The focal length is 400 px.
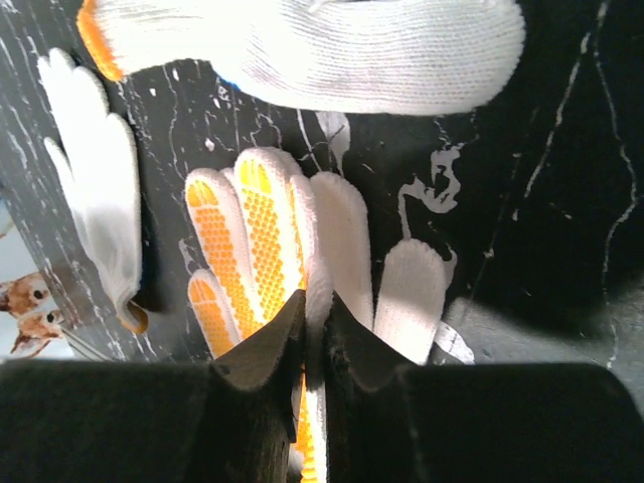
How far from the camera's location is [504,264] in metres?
0.120

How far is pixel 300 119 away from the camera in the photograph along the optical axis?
0.490 feet

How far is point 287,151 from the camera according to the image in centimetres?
16.1

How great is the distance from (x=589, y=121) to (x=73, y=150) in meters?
0.332

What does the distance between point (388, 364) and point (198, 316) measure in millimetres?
190

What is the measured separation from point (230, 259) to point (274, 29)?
10.2 cm

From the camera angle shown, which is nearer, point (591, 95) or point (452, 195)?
point (591, 95)

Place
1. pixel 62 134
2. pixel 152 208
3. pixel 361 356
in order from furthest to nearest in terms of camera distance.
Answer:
pixel 62 134, pixel 152 208, pixel 361 356

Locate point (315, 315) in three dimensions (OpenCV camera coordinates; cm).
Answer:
(-0.2, 2.1, 12.1)

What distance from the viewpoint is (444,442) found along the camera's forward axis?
0.029m

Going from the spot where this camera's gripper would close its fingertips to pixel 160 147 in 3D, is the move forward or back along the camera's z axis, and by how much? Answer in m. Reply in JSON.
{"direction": "forward", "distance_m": 0.076}

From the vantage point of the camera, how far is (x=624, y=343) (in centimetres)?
10.7

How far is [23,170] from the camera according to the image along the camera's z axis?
1.465 feet

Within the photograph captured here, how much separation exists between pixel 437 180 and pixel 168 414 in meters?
0.109

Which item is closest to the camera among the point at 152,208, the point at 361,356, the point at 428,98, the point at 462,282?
the point at 361,356

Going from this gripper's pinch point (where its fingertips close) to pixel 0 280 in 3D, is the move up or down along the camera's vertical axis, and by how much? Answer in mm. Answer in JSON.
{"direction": "down", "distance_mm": 38}

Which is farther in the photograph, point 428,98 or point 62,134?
point 62,134

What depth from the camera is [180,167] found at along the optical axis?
22.0 centimetres

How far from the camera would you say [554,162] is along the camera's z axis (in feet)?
0.328

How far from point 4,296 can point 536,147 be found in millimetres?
825

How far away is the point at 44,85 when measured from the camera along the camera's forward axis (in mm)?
287

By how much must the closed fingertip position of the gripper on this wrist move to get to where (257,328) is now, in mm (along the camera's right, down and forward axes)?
(-31, 23, 55)

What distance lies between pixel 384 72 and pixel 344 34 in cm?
1.8

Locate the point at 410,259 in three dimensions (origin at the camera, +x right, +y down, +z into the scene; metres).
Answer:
(0.031, 0.005, 0.140)

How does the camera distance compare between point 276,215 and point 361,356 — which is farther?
point 276,215

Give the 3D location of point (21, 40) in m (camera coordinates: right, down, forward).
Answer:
(-0.227, -0.155, 0.295)

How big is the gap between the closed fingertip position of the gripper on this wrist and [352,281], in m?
0.015
